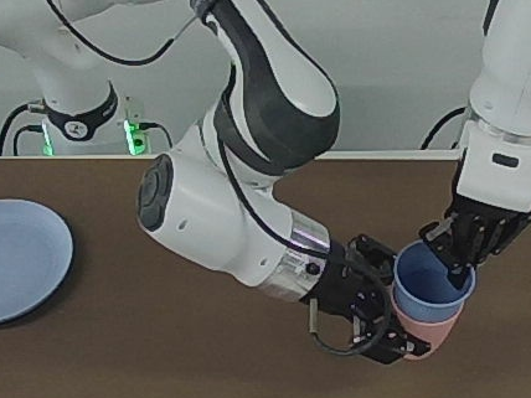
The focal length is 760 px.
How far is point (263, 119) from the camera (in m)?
0.664
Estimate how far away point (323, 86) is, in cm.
68.1
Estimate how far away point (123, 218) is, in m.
1.167
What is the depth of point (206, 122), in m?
0.720
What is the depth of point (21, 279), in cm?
108.0
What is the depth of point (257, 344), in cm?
103.4
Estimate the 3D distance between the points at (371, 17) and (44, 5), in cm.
86.8
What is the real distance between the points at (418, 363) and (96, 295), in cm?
46.1
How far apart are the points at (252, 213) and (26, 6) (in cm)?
62.5
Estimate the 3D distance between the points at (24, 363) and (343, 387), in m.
0.424
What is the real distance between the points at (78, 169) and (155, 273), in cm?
25.3
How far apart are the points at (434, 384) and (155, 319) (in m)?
0.392
